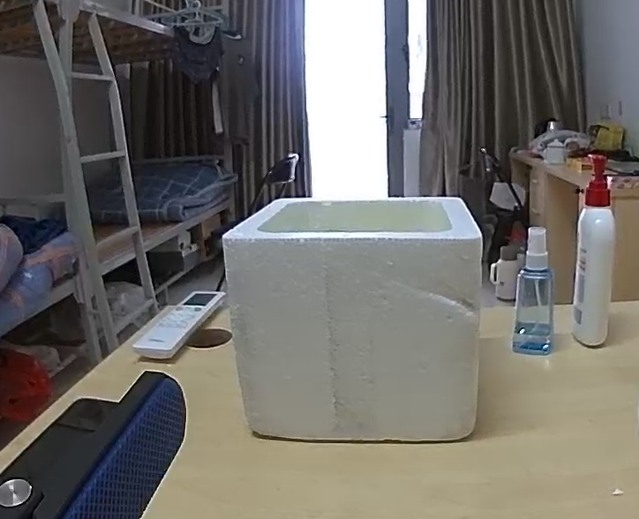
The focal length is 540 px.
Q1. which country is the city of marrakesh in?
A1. morocco

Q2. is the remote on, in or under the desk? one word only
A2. on

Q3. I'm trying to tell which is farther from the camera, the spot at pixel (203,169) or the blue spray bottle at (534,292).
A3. the spot at pixel (203,169)

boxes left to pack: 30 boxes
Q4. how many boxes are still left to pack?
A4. 30 boxes

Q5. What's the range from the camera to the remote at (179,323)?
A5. about 2.0 ft

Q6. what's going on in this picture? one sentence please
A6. a dorm-style room with bunk beds and curtains, seen from a wooden desk that holds a white foam container, a remote and a couple of bottles.

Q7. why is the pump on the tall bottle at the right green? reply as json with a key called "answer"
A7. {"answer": "the pump isn't green, it's red"}

